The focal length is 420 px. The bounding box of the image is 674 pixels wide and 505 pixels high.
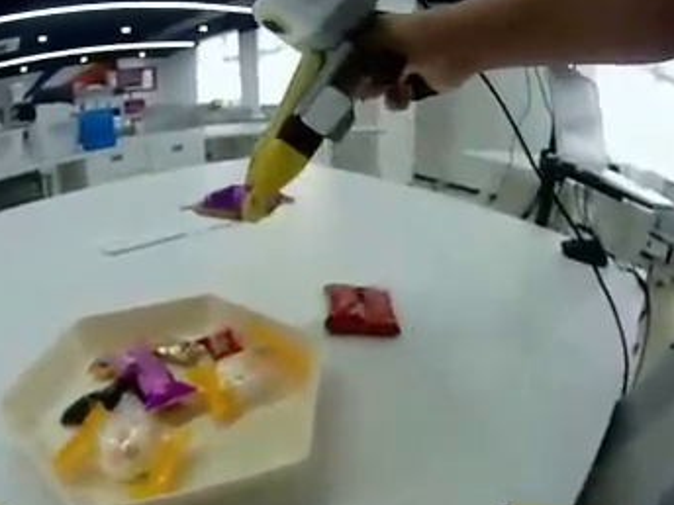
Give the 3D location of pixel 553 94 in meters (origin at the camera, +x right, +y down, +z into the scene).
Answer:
(0.535, -0.399, 0.856)

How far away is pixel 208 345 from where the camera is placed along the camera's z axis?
0.299 m

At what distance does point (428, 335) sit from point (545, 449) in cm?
15.5

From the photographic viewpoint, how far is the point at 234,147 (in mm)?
3163

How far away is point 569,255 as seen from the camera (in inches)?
25.14

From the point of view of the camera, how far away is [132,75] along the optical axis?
480.2cm

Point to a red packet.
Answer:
(361, 310)

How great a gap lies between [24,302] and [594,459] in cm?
57.1

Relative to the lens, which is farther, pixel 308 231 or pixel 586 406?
pixel 308 231

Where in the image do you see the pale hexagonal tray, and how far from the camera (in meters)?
(279, 435), 0.230 meters

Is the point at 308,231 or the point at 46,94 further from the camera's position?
the point at 46,94

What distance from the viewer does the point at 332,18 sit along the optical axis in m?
0.259

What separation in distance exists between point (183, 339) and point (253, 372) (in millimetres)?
88

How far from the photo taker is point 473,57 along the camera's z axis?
0.932 ft

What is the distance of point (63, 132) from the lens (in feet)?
6.691

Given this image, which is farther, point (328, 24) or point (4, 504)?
point (328, 24)

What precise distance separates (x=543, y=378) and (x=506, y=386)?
0.150 ft

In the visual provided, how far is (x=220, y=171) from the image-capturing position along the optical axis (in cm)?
114.2

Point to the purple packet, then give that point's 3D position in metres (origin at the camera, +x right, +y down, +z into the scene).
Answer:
(240,200), at (-0.070, -0.039, 0.297)

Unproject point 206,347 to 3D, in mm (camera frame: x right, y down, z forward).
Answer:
(-99, 72, 299)
